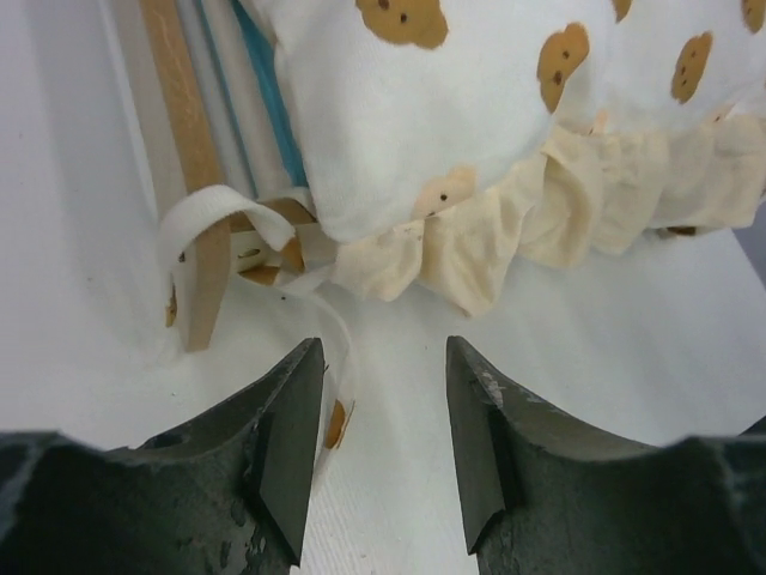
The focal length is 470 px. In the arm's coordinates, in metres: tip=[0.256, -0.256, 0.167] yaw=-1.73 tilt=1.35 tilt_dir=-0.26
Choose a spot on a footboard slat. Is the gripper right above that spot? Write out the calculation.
Footboard slat: pixel (192, 156)
Spot straight below the gripper: (281, 422)
Error right in the image ~ -0.066 m
Error up in the image ~ 0.057 m
Image right, in the arm's axes = (cos(yaw), sin(yaw)) = (cos(-1.73), sin(-1.73)) = (-0.159, -0.987)
Image up, in the arm's axes = (-sin(yaw), cos(yaw)) = (0.987, -0.159)
Move = error right * image right + error up * image up = -0.066 * (-0.159, -0.987) + 0.057 * (0.987, -0.159) = (0.067, 0.056) m
New position = tip + move = (0.256, -0.256) + (0.067, 0.056) = (0.323, -0.200) m
Distance to move = sqrt(0.067**2 + 0.056**2) = 0.087 m
Lined up (within 0.02 m)? 0.087 >= 0.02, so no
